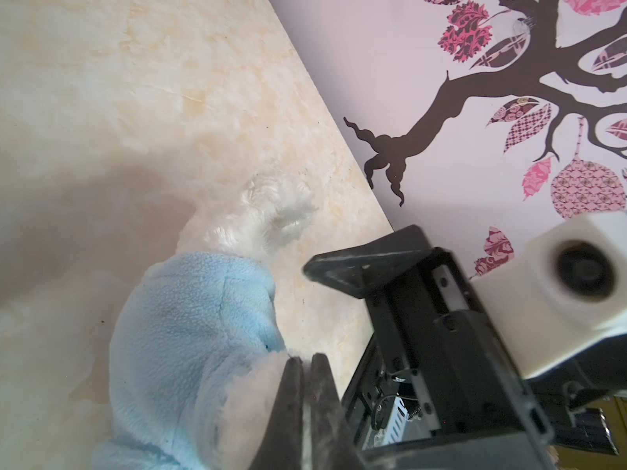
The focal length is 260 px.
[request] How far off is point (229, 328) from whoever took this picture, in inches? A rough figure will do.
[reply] I'd say 5 in.
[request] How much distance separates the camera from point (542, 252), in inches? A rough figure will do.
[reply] I'd say 5 in.
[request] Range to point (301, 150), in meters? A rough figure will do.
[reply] Maybe 0.48 m.
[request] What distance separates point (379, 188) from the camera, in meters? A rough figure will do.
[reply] The camera is 0.69 m from point (379, 188).
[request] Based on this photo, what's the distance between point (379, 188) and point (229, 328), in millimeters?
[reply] Around 620 mm.
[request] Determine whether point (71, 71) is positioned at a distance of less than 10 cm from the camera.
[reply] No
